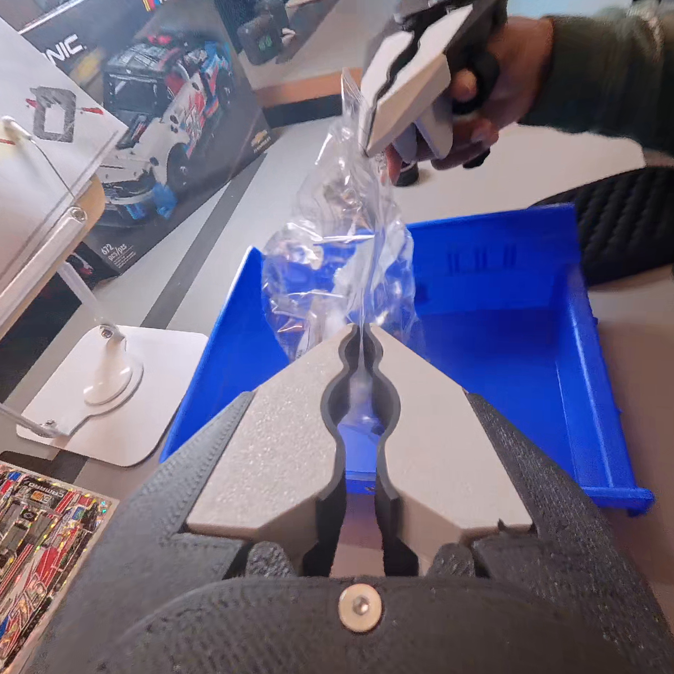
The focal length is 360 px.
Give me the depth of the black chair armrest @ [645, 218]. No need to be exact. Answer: approx. 337 millimeters
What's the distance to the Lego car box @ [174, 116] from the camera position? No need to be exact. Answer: approx. 594 millimeters
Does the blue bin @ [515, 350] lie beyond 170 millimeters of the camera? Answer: yes
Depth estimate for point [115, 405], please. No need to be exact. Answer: approx. 428 millimeters
